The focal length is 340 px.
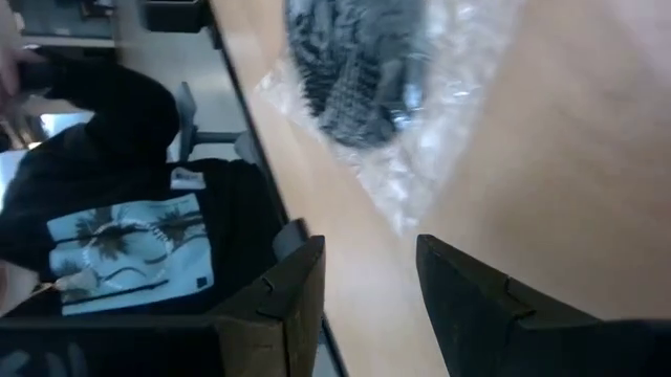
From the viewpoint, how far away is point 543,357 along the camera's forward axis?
1.97 inches

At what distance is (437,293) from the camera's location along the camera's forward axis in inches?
3.47

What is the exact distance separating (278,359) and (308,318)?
0.023 m

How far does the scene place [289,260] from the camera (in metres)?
0.085

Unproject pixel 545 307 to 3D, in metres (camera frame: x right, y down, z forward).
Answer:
(0.038, 0.021, 0.061)

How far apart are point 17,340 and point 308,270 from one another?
0.051 meters

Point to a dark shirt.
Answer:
(115, 157)

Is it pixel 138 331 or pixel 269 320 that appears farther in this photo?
pixel 269 320

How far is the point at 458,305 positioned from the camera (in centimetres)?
7.7

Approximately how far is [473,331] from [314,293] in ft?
0.119

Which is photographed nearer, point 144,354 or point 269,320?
point 144,354

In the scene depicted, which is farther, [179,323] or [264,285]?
[264,285]

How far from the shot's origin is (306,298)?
74 mm

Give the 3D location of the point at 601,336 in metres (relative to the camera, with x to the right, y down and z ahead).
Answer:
(0.032, 0.017, 0.040)

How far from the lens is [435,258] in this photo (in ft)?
0.293

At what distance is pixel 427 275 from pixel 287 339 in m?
0.050

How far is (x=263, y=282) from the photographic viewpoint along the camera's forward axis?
72mm

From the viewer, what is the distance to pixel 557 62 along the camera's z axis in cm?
9.6
